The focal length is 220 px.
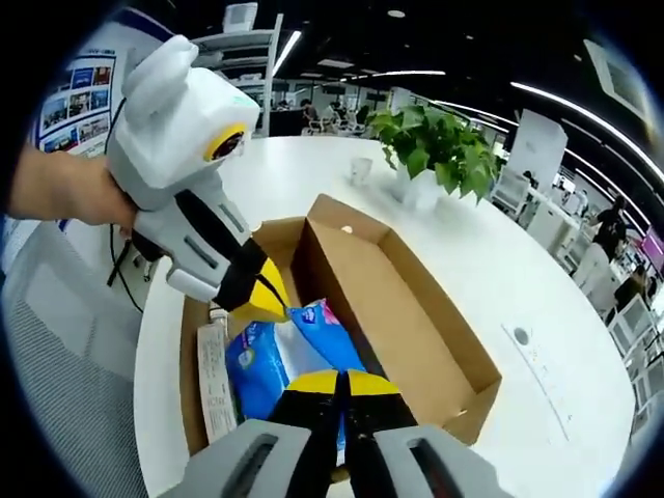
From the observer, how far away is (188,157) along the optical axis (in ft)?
0.228

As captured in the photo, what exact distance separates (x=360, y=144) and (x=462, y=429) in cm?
150.2

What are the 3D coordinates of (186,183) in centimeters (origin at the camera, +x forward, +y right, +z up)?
(9.5, -8.8, 4.8)

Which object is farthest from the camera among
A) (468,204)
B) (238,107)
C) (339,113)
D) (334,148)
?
(339,113)

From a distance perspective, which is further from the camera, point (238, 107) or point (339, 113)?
point (339, 113)

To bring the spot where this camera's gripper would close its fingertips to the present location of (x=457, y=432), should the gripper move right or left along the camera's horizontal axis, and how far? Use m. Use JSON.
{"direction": "right", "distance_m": 0.072}

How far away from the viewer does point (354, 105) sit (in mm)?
4731

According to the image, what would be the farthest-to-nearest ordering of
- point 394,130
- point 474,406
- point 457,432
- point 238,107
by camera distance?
point 394,130 → point 474,406 → point 457,432 → point 238,107

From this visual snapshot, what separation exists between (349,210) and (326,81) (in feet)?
20.505

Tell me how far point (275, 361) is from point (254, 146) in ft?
3.998

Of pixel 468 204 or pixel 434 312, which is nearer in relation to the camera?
pixel 434 312

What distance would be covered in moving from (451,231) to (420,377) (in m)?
0.460

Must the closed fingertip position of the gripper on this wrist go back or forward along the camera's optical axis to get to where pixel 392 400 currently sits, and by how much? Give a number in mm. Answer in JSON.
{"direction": "back", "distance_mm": 56}

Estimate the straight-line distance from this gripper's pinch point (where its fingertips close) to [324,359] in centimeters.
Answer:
2.4

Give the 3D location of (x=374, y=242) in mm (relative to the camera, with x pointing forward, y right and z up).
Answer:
(379, 56, 43)

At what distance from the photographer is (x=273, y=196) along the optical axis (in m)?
0.535

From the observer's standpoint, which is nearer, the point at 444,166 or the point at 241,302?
the point at 241,302

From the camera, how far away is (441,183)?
0.448 meters

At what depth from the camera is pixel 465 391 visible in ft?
0.628

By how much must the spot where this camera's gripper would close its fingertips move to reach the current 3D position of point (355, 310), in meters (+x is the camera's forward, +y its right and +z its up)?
(0.061, 0.000, 0.017)

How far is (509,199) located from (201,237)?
325.1 cm

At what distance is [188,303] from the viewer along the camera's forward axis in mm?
172

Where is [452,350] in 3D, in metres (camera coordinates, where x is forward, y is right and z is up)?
(0.244, 0.143, -0.108)

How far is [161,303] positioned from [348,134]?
5442mm

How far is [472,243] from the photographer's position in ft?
1.639

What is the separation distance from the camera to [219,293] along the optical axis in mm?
115

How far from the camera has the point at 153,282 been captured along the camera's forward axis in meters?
0.273
